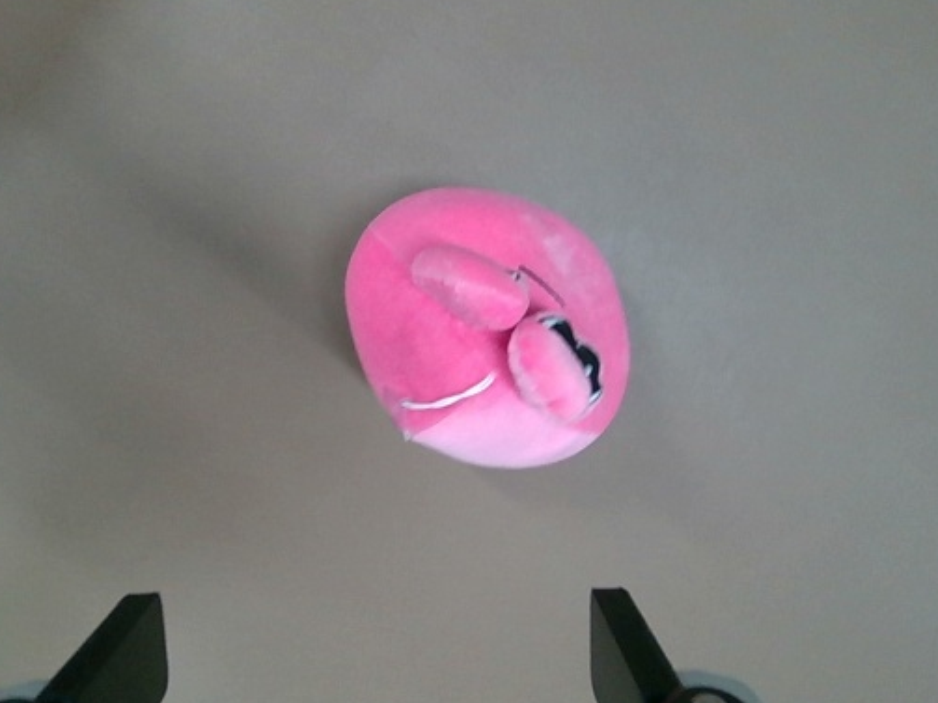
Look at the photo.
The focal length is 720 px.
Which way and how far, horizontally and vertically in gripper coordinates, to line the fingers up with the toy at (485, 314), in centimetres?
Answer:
right by 4.2 centimetres and up by 5.0 centimetres
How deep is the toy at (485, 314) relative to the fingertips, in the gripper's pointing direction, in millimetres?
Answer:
195 millimetres
